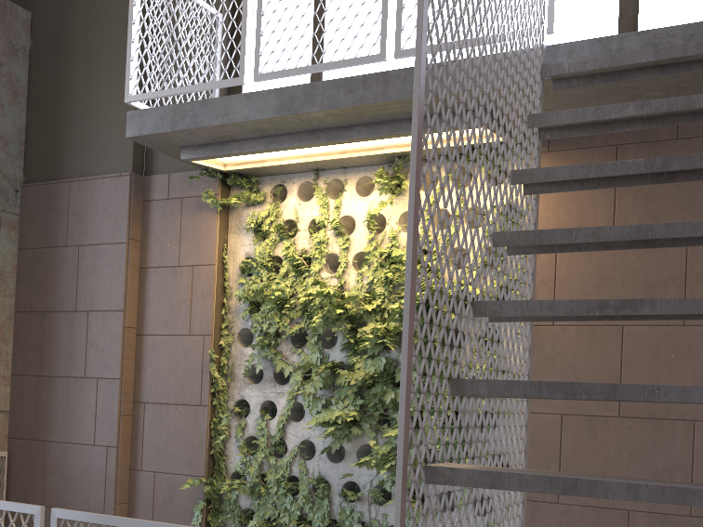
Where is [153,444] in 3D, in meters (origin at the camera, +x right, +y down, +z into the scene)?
(-1.45, 1.32, 5.91)

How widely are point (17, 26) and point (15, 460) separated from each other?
3430mm

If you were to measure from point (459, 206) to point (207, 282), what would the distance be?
3300 millimetres

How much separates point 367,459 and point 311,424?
495mm

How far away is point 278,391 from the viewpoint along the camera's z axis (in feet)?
18.4

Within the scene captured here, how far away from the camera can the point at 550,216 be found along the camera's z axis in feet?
15.5

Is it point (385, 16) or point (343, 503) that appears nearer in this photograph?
point (385, 16)

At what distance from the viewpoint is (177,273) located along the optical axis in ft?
19.9

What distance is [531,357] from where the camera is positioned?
3652mm

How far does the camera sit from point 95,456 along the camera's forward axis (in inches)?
236

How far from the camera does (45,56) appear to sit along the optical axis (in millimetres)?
6910

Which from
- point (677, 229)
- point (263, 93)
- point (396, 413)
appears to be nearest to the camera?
point (677, 229)

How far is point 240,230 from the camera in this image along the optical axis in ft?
19.7

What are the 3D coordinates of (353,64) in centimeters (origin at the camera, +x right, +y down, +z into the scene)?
(2, -104, 454)

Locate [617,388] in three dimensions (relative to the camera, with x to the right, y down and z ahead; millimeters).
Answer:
(840, 391, 2511)

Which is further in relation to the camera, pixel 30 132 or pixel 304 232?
pixel 30 132

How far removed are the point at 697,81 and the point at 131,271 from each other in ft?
13.3

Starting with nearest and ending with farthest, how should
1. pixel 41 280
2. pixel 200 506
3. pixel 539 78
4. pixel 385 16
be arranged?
pixel 539 78 → pixel 385 16 → pixel 200 506 → pixel 41 280

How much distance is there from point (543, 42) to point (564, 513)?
2.45 metres

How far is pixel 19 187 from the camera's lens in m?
6.81

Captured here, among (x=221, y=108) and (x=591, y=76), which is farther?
(x=221, y=108)

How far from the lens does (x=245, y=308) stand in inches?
231

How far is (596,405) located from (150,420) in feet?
10.7
